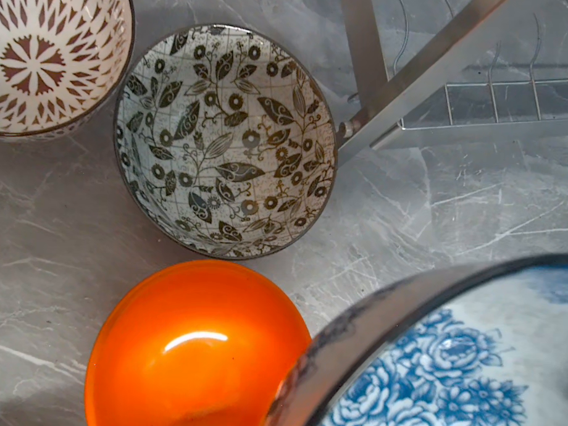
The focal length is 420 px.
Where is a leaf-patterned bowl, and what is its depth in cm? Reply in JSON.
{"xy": [223, 118], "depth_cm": 25.7}
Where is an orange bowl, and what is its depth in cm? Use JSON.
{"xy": [202, 339], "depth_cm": 23.1}
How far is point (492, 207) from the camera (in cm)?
32.4
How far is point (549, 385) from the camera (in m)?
0.119
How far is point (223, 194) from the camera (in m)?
0.257
